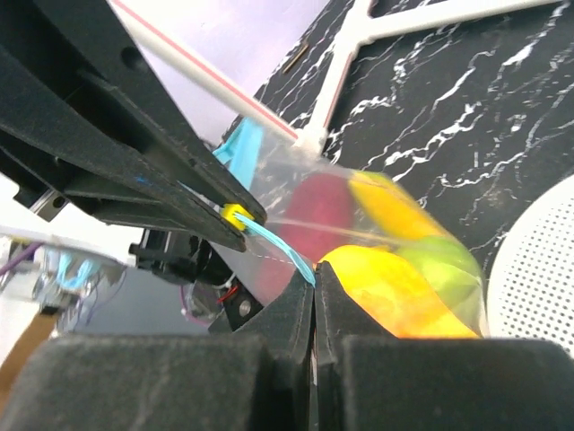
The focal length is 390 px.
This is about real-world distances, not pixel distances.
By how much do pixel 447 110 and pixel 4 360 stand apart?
1.428 meters

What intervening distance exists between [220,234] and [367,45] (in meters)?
0.475

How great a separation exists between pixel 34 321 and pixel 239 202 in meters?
1.290

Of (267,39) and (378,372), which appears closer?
(378,372)

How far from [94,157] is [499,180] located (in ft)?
1.087

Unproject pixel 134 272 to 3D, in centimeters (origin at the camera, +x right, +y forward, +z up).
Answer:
(-29.3, 77.4, -11.0)

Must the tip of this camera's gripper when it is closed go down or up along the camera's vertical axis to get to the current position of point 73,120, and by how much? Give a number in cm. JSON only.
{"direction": "up", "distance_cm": 5.2}

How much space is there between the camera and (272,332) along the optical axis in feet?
0.265

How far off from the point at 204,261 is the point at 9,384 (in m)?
1.107

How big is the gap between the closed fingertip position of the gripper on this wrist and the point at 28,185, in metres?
0.129

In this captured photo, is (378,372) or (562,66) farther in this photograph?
(562,66)

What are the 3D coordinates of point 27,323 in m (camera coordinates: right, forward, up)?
(-0.768, 1.211, -0.322)

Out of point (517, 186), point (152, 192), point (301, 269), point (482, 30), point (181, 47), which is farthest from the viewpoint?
point (482, 30)

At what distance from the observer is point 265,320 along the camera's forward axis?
8.9 cm

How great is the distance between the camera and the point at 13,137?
146mm

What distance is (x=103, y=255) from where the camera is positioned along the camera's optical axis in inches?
17.61

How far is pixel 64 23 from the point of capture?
0.130m

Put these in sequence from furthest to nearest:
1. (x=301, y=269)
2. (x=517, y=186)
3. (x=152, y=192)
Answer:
1. (x=517, y=186)
2. (x=152, y=192)
3. (x=301, y=269)

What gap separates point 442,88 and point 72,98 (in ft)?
1.286

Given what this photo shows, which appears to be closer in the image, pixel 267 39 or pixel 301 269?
pixel 301 269

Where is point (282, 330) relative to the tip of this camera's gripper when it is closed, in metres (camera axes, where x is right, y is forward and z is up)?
(-0.012, -0.067, -0.003)

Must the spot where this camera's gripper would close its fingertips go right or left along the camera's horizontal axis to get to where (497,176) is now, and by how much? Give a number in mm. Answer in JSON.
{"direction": "right", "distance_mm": 184}

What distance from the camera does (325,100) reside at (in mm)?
522

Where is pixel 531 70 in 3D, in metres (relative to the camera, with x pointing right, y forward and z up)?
(0.238, 0.358, 0.141)

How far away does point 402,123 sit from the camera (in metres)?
0.447

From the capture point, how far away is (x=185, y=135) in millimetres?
154

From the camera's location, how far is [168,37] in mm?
367
